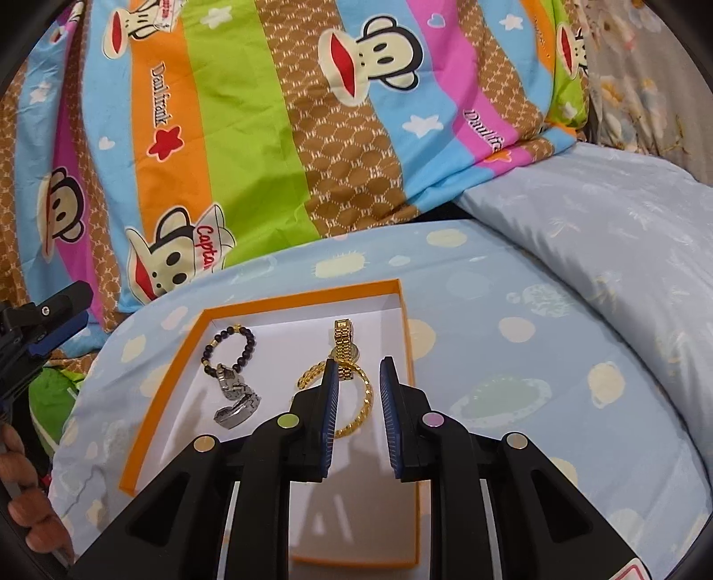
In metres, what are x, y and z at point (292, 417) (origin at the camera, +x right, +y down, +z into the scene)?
(-0.020, 0.036, 0.078)

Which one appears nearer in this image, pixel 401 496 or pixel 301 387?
pixel 401 496

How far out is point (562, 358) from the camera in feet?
0.536

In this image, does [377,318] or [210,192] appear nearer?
[377,318]

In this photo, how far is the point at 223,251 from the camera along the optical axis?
397 millimetres

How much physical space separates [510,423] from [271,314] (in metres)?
0.226

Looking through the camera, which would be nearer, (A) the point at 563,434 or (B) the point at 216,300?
(A) the point at 563,434

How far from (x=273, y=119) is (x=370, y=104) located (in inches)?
6.38

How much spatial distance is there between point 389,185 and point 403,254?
11.5cm

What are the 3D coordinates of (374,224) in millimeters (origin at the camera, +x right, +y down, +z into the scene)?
(23, -109, 384)

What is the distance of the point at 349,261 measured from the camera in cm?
33.2

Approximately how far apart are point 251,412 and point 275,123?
400 mm

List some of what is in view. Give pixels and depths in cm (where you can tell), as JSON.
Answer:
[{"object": "crumpled silver watch", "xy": [234, 397], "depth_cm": 20.1}, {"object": "orange box", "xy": [156, 397], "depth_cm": 18.0}, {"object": "dark bead bracelet", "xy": [232, 348]}, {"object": "gold chain bracelet", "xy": [367, 401]}, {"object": "gold watch", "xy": [343, 344], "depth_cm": 21.8}]

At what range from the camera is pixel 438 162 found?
14.68 inches

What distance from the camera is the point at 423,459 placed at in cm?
6.6

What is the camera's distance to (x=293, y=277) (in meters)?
0.334

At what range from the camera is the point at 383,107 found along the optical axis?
0.379m

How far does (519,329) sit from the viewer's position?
0.645 ft
